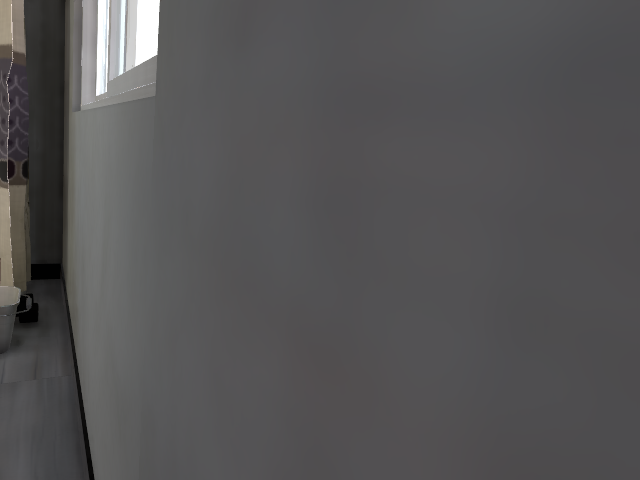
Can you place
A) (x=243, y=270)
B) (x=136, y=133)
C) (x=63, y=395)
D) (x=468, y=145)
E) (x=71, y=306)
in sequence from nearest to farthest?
1. (x=468, y=145)
2. (x=243, y=270)
3. (x=136, y=133)
4. (x=63, y=395)
5. (x=71, y=306)

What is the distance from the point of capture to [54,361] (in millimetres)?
1803

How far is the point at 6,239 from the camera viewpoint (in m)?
1.970

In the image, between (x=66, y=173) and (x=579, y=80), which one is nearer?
(x=579, y=80)

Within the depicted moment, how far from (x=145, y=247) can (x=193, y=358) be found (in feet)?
0.742

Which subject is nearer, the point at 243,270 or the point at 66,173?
the point at 243,270

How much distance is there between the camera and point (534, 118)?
0.122m

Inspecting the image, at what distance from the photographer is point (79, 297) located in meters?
1.545

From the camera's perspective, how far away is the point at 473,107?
0.139m

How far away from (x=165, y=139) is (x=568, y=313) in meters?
0.442

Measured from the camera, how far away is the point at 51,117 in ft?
8.438

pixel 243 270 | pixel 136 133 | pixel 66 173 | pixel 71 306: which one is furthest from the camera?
pixel 66 173

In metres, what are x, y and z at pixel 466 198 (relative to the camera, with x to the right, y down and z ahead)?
(0.043, -0.012, 0.141)

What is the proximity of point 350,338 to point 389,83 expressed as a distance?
99mm

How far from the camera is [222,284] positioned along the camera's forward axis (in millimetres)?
330

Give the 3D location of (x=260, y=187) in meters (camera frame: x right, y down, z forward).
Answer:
(-0.034, -0.030, 0.273)

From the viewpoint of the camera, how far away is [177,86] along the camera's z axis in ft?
1.444

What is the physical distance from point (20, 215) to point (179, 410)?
6.863 ft

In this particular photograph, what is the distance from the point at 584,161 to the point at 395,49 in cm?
8.4

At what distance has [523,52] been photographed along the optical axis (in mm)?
124

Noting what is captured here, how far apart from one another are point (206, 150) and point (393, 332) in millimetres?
244

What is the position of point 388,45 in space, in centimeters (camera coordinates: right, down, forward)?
(2.5, -7.0, 17.3)
